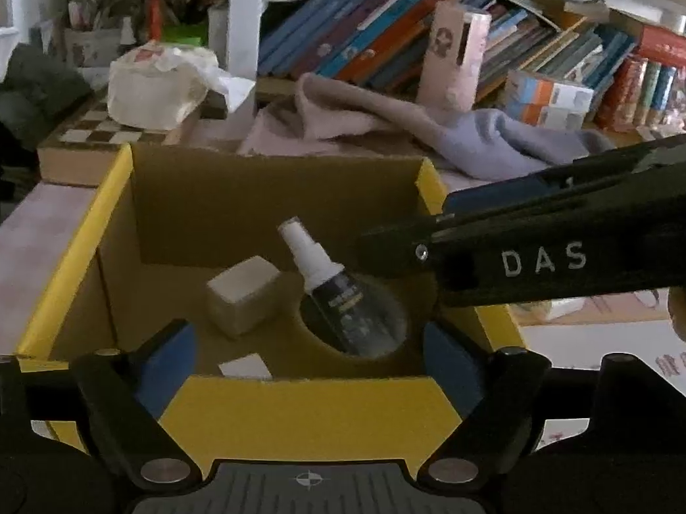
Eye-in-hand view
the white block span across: 6 centimeters
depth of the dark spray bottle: 33 centimeters
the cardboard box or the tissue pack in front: the cardboard box
